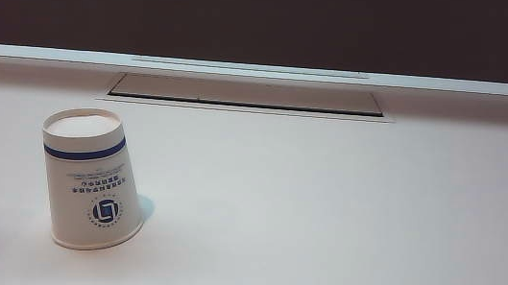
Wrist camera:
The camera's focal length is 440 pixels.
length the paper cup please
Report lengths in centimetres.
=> The true length of the paper cup, not its pixel size, is 10.4 cm.
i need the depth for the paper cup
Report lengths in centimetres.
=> The depth at the paper cup is 31.5 cm.
